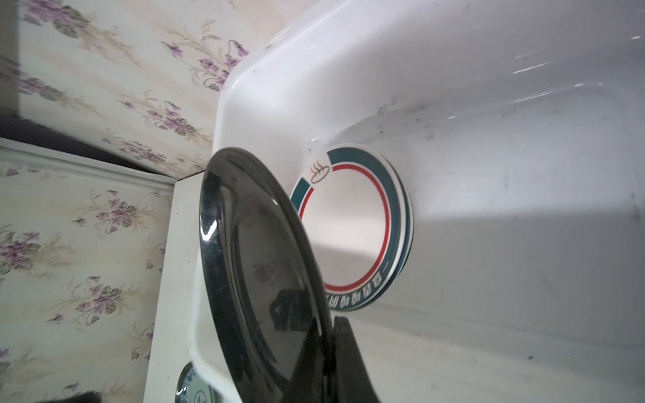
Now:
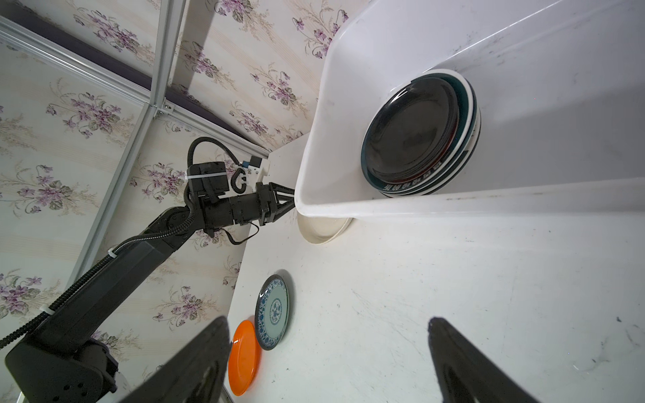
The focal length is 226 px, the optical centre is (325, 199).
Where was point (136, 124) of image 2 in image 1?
out of view
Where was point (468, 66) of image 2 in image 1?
[395, 131]
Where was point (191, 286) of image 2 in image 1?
[80, 382]
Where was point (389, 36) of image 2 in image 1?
[299, 89]
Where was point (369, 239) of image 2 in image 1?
hidden
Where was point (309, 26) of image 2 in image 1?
[190, 54]
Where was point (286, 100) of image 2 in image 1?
[182, 131]
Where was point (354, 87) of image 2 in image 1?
[263, 148]
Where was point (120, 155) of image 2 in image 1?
out of view
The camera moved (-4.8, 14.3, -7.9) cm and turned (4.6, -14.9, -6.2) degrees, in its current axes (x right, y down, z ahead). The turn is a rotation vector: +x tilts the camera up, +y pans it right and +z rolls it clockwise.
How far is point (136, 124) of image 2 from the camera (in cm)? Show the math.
In image 1: out of view, so can't triangulate
Depth ≈ 66.8 cm
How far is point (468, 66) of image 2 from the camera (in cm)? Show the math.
In image 1: (395, 131)
Lens distortion: small, but non-square pixels can throw off triangulation
Depth ≈ 34.0 cm
